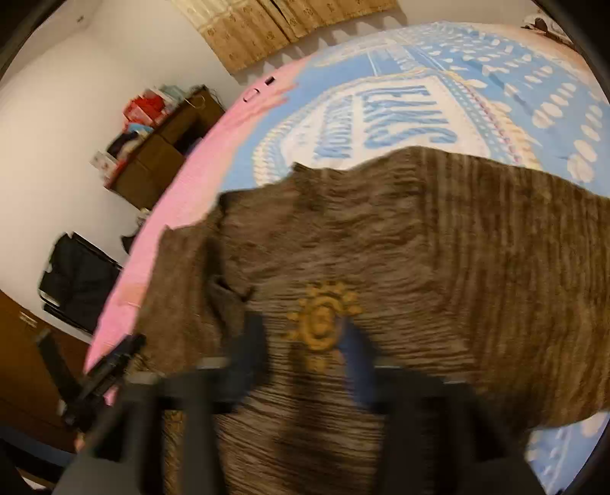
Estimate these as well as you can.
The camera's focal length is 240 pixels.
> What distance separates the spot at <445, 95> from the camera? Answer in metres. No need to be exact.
0.17
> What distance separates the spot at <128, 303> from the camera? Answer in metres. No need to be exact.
0.29
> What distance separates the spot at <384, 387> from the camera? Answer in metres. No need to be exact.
0.06
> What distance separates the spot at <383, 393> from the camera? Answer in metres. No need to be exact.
0.06
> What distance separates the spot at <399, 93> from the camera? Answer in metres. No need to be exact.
0.21
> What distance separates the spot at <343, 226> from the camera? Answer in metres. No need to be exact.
0.14
